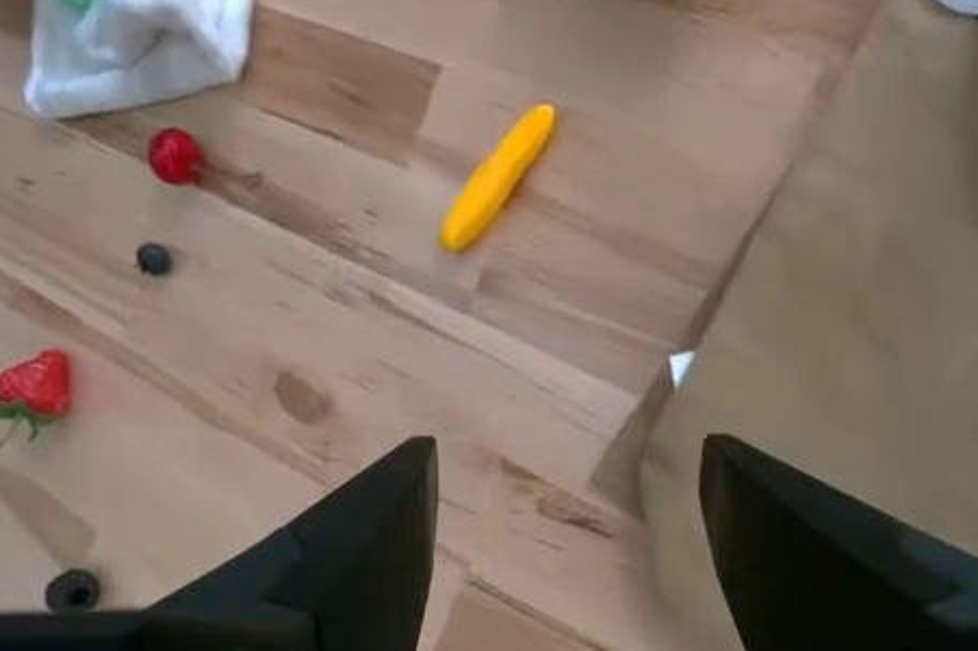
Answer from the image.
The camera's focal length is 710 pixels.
Keeping the brown cloth at [944, 354] still, would the gripper need to go left to be in line with it?
Answer:
No.
Which horizontal direction in the frame should the gripper slide to get away from the strawberry at [29, 400]?
Answer:
right
In the photo, is the red berry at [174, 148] further right or further left than the brown cloth at [944, 354]?
Answer:
left
Is the brown cloth at [944, 354] a place that the red berry reaches by moving closer to the camera or farther from the camera?
Answer:
closer
Imagine the robot picked up the strawberry at [29, 400] and placed it at the brown cloth at [944, 354]. Would it have moved the object closer to the camera or farther from the camera?
Answer:
closer
which way vertically in the image should the gripper go to move toward the red berry, down or up?
Answer:
up
Compared to the red berry, which way vertically is the strawberry at [29, 400] in the image, down or up?
Answer:
down
